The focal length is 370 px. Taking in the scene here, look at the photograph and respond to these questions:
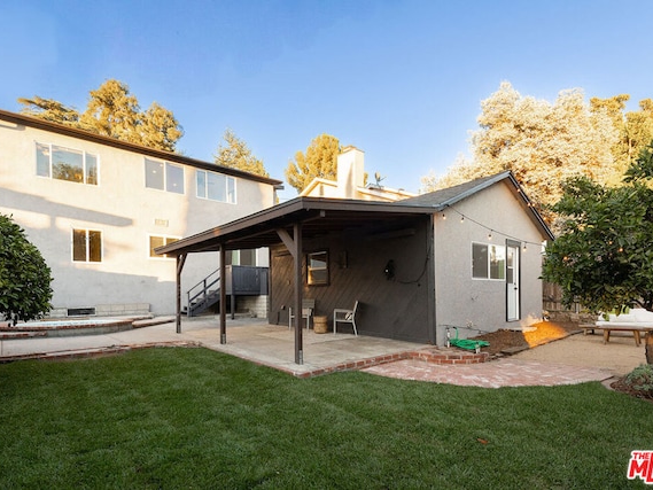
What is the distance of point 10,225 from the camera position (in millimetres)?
4941

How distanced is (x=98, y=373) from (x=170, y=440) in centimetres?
299

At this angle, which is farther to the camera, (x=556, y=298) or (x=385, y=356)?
(x=556, y=298)

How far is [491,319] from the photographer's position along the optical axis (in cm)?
880

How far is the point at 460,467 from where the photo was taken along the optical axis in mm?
2674

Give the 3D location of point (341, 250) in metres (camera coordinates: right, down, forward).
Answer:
(0.36, 0.14, 9.14)

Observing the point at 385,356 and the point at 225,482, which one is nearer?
the point at 225,482

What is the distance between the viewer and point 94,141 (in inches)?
457

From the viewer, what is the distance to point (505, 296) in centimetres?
941

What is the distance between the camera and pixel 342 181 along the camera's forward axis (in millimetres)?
16545

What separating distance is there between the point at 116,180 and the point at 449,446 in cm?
1265

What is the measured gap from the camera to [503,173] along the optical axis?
9174mm

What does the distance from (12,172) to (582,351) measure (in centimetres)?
1456

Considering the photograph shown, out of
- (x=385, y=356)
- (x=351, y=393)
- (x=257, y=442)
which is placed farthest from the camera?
(x=385, y=356)

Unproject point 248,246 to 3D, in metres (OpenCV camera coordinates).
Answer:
(-2.17, 0.03, 10.16)

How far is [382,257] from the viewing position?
8166 mm

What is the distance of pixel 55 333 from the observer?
8.69 m

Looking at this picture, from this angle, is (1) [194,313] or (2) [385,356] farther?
(1) [194,313]

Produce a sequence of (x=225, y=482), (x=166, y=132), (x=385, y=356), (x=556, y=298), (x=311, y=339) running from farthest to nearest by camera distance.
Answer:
(x=166, y=132), (x=556, y=298), (x=311, y=339), (x=385, y=356), (x=225, y=482)

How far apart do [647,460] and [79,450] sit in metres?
4.37

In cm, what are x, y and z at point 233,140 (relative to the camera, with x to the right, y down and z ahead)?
(-702, -786, 2755)

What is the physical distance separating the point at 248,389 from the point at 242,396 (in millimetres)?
217

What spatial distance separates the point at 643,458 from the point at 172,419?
3938 millimetres
